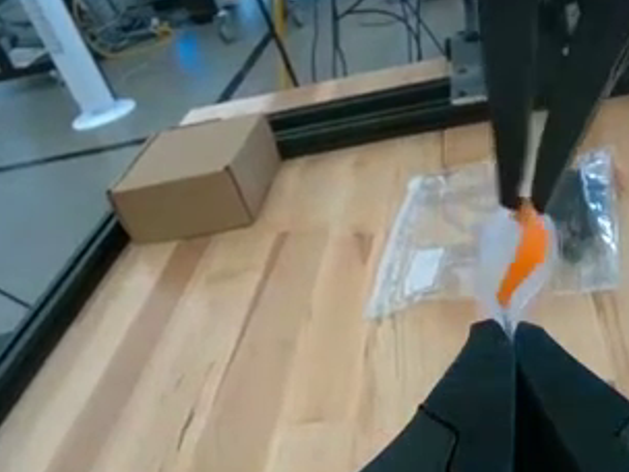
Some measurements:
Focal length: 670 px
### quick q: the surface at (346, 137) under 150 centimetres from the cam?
yes

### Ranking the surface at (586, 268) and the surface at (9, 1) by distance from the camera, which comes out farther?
The surface at (9, 1) is farther.

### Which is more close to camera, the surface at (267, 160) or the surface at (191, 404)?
That would be the surface at (191, 404).

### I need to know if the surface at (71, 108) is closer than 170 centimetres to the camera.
no

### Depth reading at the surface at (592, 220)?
The surface at (592, 220) sits about 39.4 centimetres away.

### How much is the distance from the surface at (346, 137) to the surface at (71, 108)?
Close to 335.7 centimetres.

